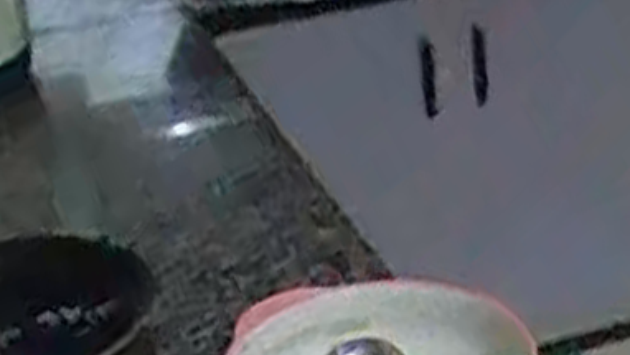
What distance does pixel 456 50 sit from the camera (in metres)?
2.039

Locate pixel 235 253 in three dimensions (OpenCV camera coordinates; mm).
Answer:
(-69, 66, 1140)

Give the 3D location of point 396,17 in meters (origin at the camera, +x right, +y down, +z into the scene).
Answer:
(0.136, -0.265, 2.176)

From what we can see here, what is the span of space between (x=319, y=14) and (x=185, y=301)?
1.026 metres

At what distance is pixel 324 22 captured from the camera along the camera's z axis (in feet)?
6.645

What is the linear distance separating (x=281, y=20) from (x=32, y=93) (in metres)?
0.373

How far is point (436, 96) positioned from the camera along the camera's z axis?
6.926 feet

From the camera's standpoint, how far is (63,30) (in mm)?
1769

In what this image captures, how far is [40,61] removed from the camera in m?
1.777

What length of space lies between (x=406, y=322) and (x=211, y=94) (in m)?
1.036

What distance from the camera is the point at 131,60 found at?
1.939m

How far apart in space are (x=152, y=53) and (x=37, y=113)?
21.0cm

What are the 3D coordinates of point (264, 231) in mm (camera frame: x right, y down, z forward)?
(-45, 49, 1175)

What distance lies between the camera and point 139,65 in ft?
6.484

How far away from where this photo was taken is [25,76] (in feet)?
5.798

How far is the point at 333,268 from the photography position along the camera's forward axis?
1.165 m
